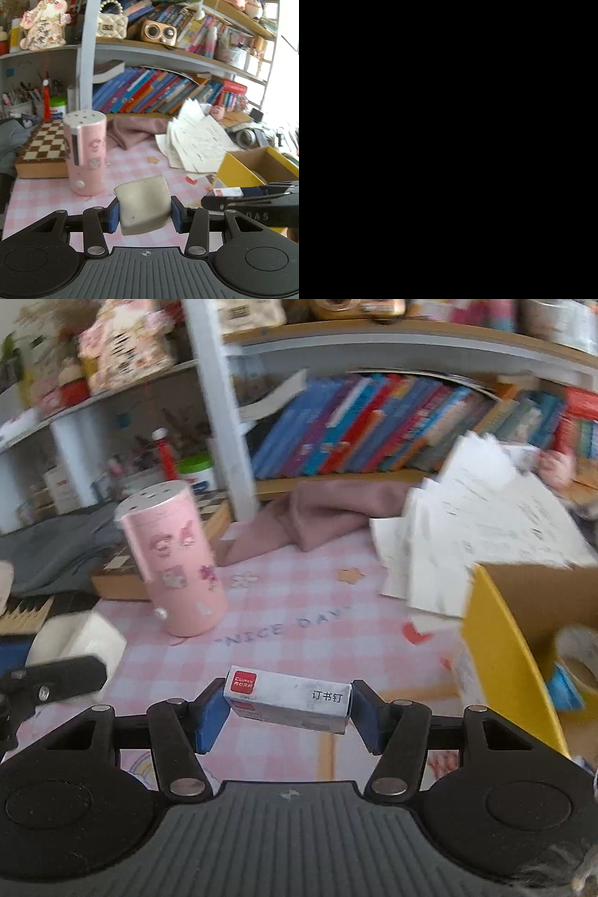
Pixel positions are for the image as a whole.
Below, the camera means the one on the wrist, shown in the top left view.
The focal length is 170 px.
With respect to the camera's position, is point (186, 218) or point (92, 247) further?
point (186, 218)

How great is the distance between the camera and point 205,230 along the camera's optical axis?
72 mm

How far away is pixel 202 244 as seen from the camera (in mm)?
61

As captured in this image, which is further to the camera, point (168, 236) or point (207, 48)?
point (207, 48)

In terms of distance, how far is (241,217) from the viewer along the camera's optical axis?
8.2cm

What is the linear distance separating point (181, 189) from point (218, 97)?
618 mm

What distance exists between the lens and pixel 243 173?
12.64 inches

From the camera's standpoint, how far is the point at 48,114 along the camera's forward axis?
1.683 feet

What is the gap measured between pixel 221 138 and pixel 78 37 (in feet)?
2.208

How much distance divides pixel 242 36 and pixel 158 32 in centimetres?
54.3

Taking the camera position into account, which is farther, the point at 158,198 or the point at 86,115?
the point at 86,115

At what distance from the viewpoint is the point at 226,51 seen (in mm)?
617

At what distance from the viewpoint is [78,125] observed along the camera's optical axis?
26.2 cm

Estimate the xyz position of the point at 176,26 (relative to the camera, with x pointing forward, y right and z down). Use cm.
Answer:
(56.1, 10.7, -50.1)

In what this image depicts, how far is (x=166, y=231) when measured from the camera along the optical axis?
0.299 metres

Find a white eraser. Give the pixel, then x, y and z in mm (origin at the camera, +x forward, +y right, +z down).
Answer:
[142,204], at (130, -5, 43)

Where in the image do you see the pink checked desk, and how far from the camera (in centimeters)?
[55, 195], 32.5 centimeters

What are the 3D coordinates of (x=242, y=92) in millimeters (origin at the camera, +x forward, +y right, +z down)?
(877, 552, -342)

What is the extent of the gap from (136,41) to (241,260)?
598 mm
